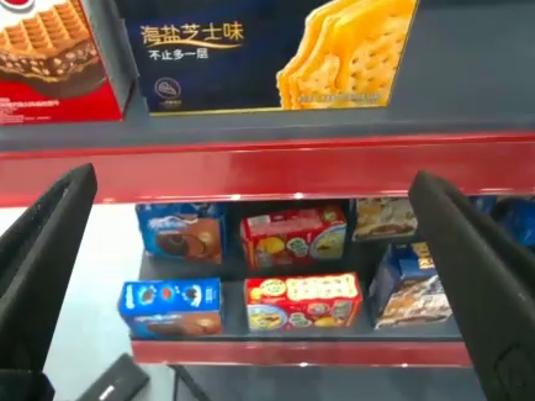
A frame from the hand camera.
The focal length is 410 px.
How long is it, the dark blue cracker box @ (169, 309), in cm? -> around 13.9 centimetres
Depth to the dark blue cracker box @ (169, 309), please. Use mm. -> 540 millimetres, roughly.
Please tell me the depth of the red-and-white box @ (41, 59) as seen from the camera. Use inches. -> I'd say 9.6 inches.
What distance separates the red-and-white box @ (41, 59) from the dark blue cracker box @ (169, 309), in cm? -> About 37.3 centimetres apart.
